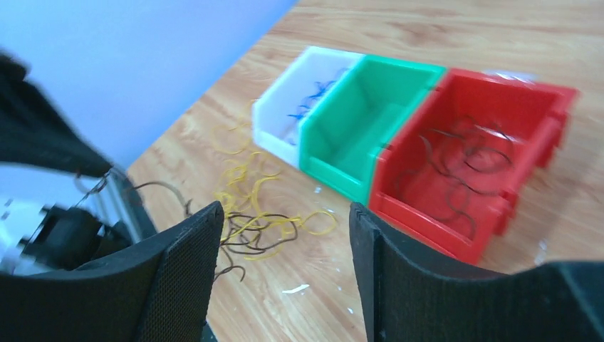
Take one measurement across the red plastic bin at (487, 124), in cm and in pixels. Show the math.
True size ≈ 12.1 cm
Edges: (416, 112), (523, 182)
Size in pixels = √((523 − 416)² + (182 − 112)²) = 128 px
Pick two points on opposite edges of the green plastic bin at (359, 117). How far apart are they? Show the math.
True size ≈ 18.2 cm
Edges: (324, 182), (396, 60)
Size in pixels = √((396 − 324)² + (182 − 60)²) = 142 px
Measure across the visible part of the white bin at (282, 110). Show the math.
True size ≈ 18.7 cm
Edges: (267, 150), (326, 48)
Size in pixels = √((326 − 267)² + (150 − 48)²) = 118 px
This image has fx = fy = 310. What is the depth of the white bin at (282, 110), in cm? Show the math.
Distance from the camera = focal length × true size / size in pixels = 310 × 18.7 / 118 = 49.1 cm
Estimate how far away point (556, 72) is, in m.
0.370
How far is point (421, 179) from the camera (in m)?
0.366
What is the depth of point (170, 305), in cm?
8.7
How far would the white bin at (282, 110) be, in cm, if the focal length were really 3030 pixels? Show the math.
Distance from the camera = focal length × true size / size in pixels = 3030 × 18.7 / 118 = 480.2 cm
